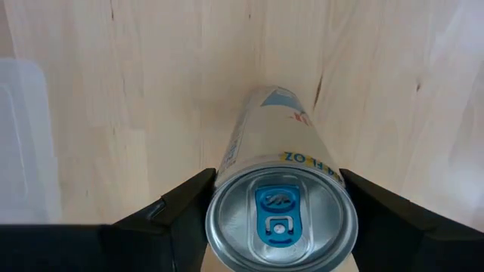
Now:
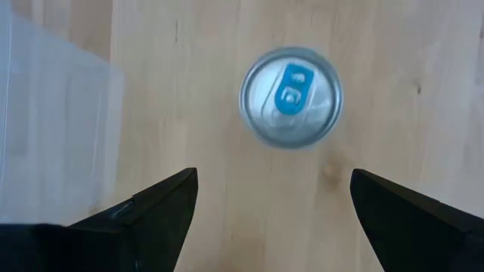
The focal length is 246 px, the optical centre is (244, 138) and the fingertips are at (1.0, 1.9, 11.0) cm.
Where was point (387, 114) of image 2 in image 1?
[381, 116]
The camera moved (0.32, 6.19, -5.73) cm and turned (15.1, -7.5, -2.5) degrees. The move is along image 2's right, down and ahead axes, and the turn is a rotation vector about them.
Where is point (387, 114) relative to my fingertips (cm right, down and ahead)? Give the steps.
Same point in image 1: (381, 116)
Lens distortion: small
Without the rotation = (381, 116) rotated by (-15.1, 7.5, 2.5) degrees = (429, 190)
Parallax in y = 190 − 114 = 76 px
Pixels from centre = 190 − 138 = 52 px
Depth = (focal length × move down − pixels from centre × move ahead) ÷ parallax = (246 × 6.19 − 52 × (-5.73)) ÷ 76 = (1522.74 − (-297.96)) ÷ 76 = 1820.7 ÷ 76 = 24.0 cm
Right of the camera ≈ 14.2 cm
Down from the camera ≈ -2.4 cm
Offset = (right, down, depth) − fingertips = (14.2, -2.4, 24.0) − (1.0, 1.9, 11.0) = (13.2, -4.3, 13.0) cm
Between the fingers? no
